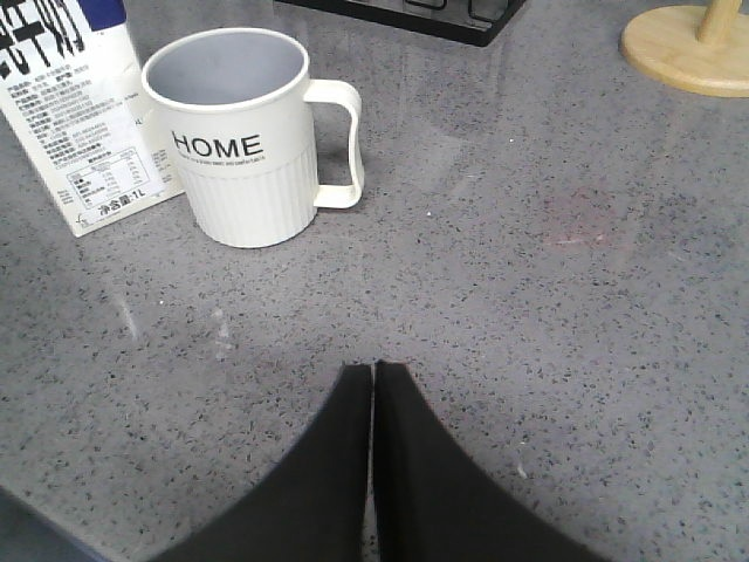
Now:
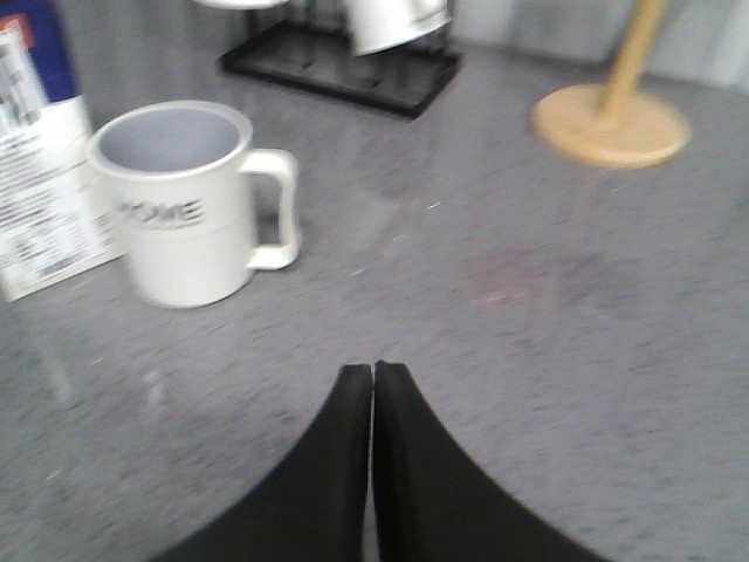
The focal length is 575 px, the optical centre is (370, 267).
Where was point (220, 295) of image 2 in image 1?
[285, 236]
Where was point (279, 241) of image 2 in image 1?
[343, 179]
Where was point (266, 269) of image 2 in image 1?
[331, 209]
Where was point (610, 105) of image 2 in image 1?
[710, 28]
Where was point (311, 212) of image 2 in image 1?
[377, 148]
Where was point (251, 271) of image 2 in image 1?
[315, 210]
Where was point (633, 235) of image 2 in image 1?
[736, 175]
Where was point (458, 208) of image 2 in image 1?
[536, 144]
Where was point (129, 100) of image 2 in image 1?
[181, 27]
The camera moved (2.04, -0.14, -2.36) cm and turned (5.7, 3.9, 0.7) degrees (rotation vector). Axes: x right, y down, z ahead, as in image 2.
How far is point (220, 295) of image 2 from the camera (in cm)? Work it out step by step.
Match in image 1: (285, 236)
Lens distortion: small
Without the rotation = (285, 236) rotated by (-5.7, -3.9, -0.7) degrees = (245, 295)
Shift in x = 245 - 220 = 25 px
Pixels from centre = 245 - 370 = -125 px
Depth = (focal length × move right - pixels from centre × move ahead) / shift = (575 × 2.04 - (-125) × (-2.36)) / 25 = (1173 - 295) / 25 = 878 / 25 = 35.1 cm
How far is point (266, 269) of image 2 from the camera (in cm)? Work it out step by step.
Match in image 1: (331, 209)
Lens distortion: small
Without the rotation = (331, 209) rotated by (-5.7, -3.9, -0.7) degrees = (291, 267)
Shift in x = 291 - 266 = 25 px
Pixels from centre = 291 - 370 = -79 px
Depth = (focal length × move right - pixels from centre × move ahead) / shift = (575 × 2.04 - (-79) × (-2.36)) / 25 = (1173 - 186.44) / 25 = 986.56 / 25 = 39.5 cm
